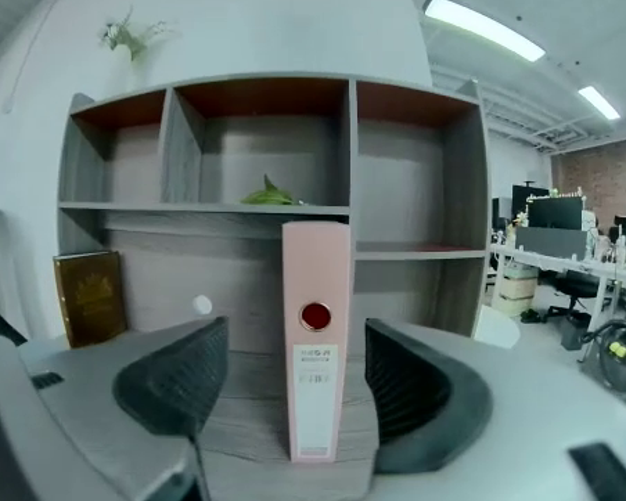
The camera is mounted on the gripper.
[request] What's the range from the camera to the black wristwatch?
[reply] Not found
[request] What's the distance to pixel (x=402, y=302) from the camera position?
[reply] 47 cm
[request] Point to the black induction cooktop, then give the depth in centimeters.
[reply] Not in view
[request] Could you tell me how far apart the pink binder seen at (x=315, y=339) and pixel (x=288, y=400) really are?
[reply] 9 cm
